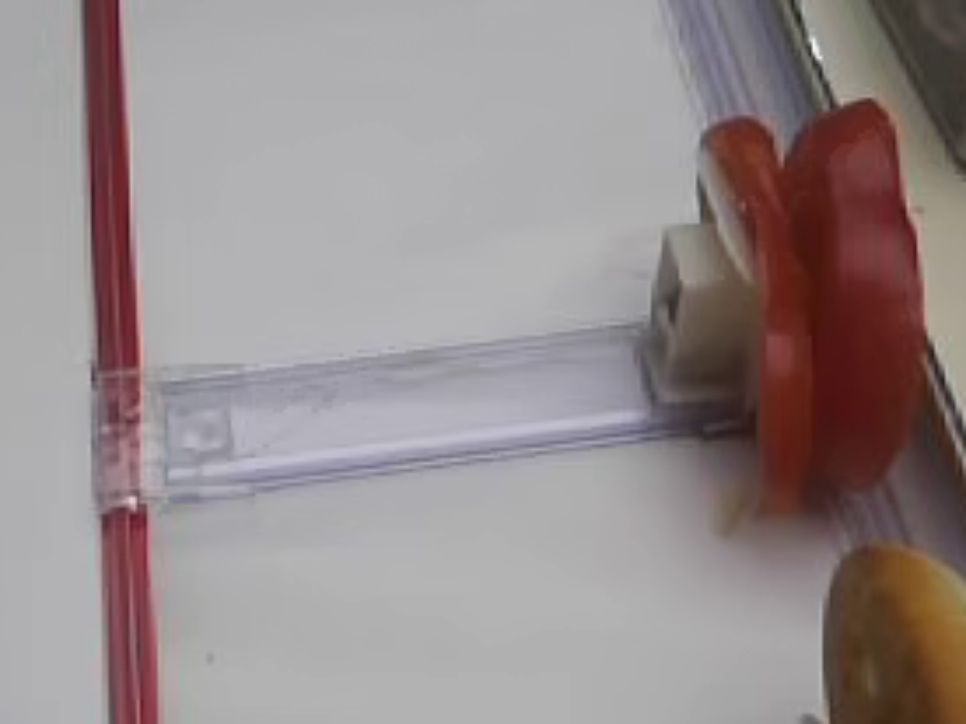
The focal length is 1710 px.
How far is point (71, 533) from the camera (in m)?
0.393
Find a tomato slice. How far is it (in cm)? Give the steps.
Position in the image: (736, 176)
Endpoints: (733, 119), (801, 501)
Apparent size = sqrt((801 - 733)^2 + (501 - 119)^2) = 388 px
Real size: about 8.5 cm
Depth = focal length * real size / apparent size = 1710 * 8.5 / 388 = 37.5 cm
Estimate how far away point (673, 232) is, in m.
0.377
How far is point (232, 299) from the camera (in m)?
0.430
